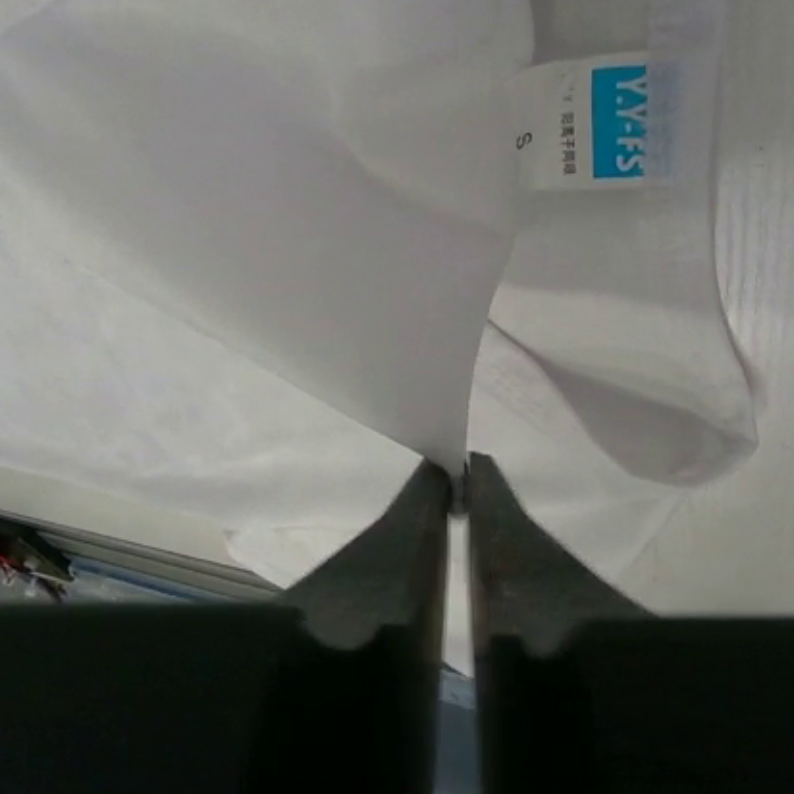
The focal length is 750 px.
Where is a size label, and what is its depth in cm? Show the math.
Position in the image: (588, 114)
Edge pixels: (514, 126), (666, 118)
Span in pixels = sqrt((666 - 514)^2 + (126 - 118)^2) = 152 px
Actual span ≈ 3.0 cm
Depth = focal length * actual span / span in pixels = 750 * 3.0 / 152 = 14.8 cm
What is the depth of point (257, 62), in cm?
16.5
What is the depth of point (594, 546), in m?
0.276
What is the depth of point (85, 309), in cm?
27.4
